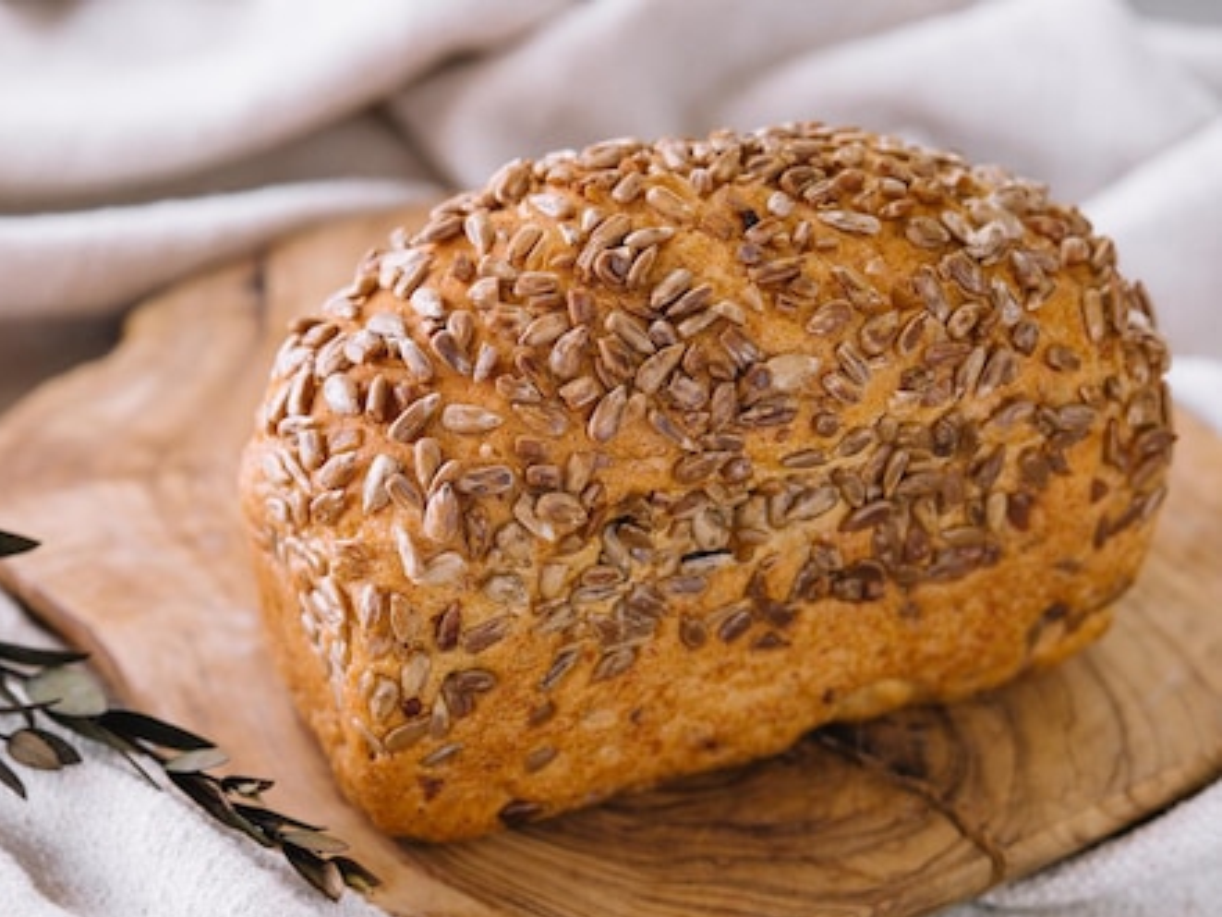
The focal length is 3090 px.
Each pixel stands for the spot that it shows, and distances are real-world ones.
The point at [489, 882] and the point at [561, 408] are 3.7 inches apart.
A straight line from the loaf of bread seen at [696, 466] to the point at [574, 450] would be 0.9 inches long.
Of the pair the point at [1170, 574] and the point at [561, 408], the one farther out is the point at [1170, 574].
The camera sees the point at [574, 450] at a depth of 21.9 inches.
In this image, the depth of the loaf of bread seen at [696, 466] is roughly 22.1 inches.
